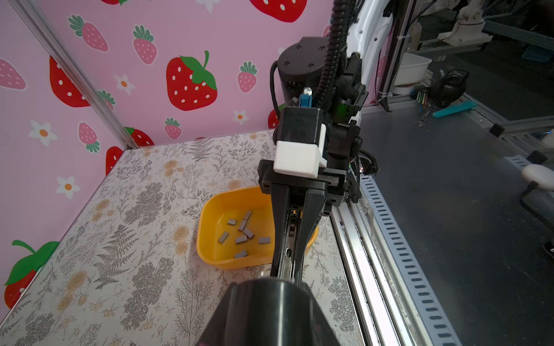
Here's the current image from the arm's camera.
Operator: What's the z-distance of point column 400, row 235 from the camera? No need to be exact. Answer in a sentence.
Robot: I'd estimate 41cm.
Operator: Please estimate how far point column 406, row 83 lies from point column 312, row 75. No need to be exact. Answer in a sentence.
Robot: I get 80cm.
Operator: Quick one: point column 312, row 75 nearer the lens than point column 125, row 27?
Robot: yes
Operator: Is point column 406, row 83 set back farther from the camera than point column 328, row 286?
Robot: yes
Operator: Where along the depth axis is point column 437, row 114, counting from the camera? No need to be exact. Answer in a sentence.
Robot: It's roughly 64cm from the lens.
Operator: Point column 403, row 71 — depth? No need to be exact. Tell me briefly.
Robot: Close to 73cm.
